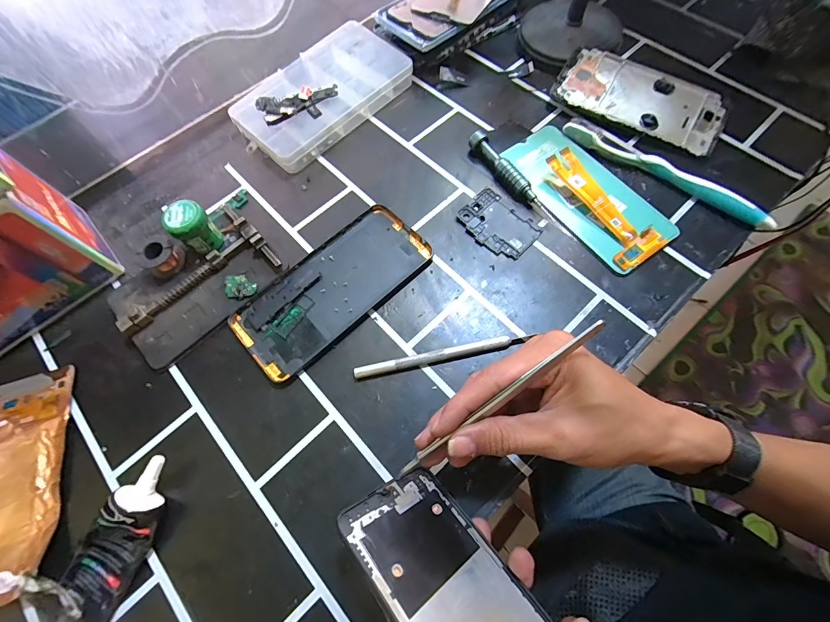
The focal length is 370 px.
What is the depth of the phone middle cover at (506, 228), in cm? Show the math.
Edges: (464, 205), (531, 245)
Real size across the view ~ 6.7 cm
Size in pixels = sqrt((531 - 464)**2 + (245 - 205)**2) = 78 px
Depth = focal length * real size / size in pixels = 370 * 6.7 / 78 = 31.8 cm
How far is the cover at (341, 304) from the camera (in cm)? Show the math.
Edges: (252, 359), (412, 228)
Real size across the view ~ 16.9 cm
Size in pixels = sqrt((412 - 252)**2 + (359 - 228)**2) = 207 px
Depth = focal length * real size / size in pixels = 370 * 16.9 / 207 = 30.2 cm
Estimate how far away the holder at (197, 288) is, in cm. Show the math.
Edges: (128, 338), (260, 232)
Real size across the view ~ 13.8 cm
Size in pixels = sqrt((260 - 128)**2 + (338 - 232)**2) = 169 px
Depth = focal length * real size / size in pixels = 370 * 13.8 / 169 = 30.2 cm
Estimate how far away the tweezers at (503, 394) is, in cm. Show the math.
Edges: (397, 475), (604, 323)
Real size across the view ~ 14.0 cm
Size in pixels = sqrt((604 - 397)**2 + (475 - 323)**2) = 257 px
Depth = focal length * real size / size in pixels = 370 * 14.0 / 257 = 20.2 cm
